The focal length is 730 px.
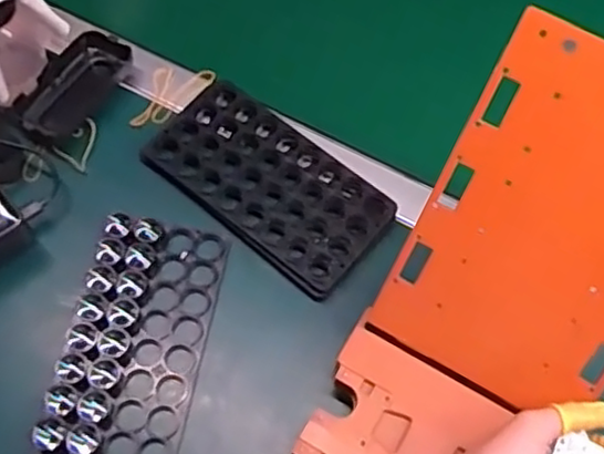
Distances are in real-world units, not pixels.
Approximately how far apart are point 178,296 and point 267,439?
0.13 metres

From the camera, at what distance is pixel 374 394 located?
1.668 ft

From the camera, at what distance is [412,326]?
20.00 inches

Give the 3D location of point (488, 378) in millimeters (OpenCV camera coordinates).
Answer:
(129, 105, 498)

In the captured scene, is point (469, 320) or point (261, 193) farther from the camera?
point (261, 193)

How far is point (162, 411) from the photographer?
1.714 ft

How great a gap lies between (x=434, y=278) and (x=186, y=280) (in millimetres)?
198

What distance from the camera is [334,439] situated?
19.30 inches

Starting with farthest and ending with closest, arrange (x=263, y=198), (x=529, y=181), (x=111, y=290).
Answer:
(x=263, y=198), (x=111, y=290), (x=529, y=181)

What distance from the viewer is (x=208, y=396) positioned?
1.747ft

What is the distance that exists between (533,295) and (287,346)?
0.19 meters

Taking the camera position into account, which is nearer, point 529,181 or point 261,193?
point 529,181

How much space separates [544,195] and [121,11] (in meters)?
1.03

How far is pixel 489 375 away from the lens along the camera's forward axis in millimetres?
498

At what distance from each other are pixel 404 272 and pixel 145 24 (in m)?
0.97

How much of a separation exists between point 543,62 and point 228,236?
28.1 centimetres

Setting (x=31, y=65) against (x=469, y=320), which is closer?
(x=469, y=320)

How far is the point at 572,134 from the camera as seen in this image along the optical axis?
44.4cm

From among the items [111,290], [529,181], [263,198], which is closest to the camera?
[529,181]

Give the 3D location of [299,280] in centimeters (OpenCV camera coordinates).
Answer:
(-0.2, 4.3, 57.7)

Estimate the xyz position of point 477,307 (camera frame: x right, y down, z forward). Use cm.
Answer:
(11.9, 5.5, 49.1)

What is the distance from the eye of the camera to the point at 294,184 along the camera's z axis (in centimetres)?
60.9

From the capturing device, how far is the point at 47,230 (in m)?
0.58
